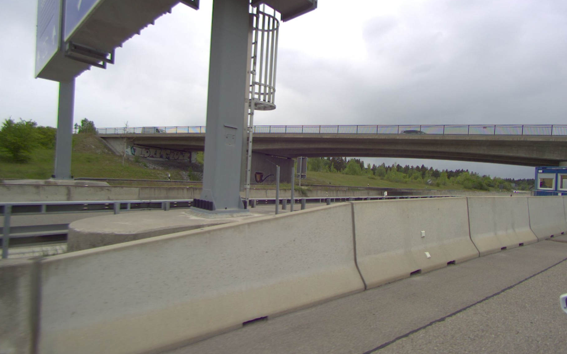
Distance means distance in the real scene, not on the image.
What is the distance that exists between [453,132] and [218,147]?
36.7m

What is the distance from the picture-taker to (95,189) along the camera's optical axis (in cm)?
1673

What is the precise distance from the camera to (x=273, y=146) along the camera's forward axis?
46.2 meters

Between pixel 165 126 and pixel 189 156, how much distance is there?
14132 millimetres

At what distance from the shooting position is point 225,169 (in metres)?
5.83

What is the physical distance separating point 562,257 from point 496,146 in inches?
1387

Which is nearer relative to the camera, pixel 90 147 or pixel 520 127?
pixel 520 127

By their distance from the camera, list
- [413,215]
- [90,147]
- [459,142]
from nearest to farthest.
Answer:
1. [413,215]
2. [459,142]
3. [90,147]

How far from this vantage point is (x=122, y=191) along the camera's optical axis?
1775cm

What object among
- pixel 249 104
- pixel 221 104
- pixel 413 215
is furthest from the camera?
pixel 249 104

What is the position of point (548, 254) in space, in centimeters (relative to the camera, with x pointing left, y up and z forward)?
(-567, -161, 652)

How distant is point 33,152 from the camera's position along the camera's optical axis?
38.3 m

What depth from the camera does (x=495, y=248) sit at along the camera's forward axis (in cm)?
663

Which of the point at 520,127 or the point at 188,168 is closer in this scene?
the point at 520,127

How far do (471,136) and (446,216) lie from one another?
113ft

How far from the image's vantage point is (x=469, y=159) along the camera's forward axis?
45.3 meters

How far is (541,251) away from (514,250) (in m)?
0.57

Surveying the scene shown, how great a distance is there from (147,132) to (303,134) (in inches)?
1401

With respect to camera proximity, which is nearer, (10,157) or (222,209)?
(222,209)

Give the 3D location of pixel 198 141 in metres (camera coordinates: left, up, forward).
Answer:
(14.55, 5.85, 51.72)

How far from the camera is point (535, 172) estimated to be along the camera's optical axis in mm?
23402

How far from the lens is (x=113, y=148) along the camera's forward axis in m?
57.2

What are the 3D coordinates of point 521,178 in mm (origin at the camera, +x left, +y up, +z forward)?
(-36938, -159, 47338)
